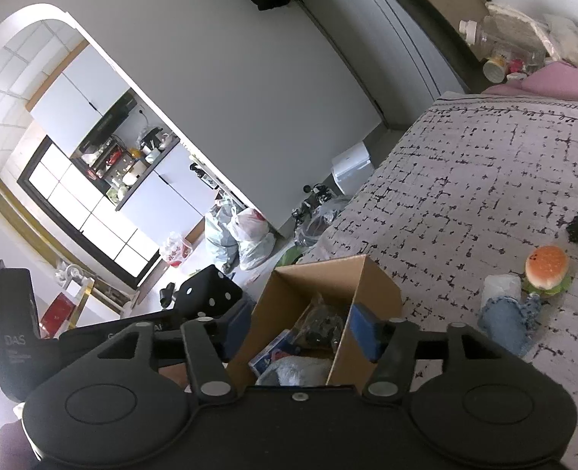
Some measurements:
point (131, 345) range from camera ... 0.08 m
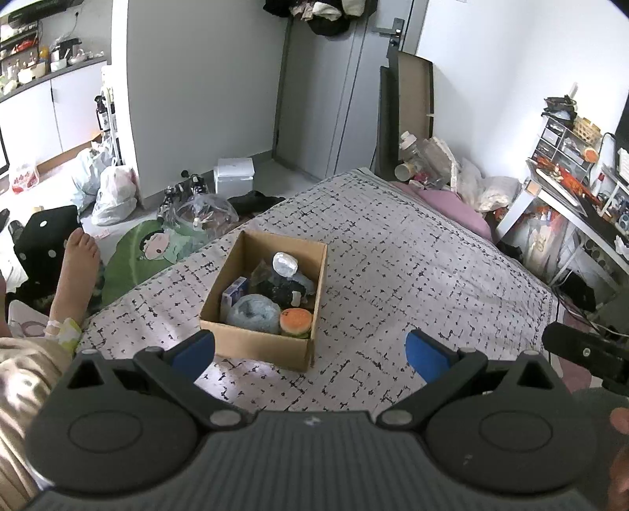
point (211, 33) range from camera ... 0.98 m
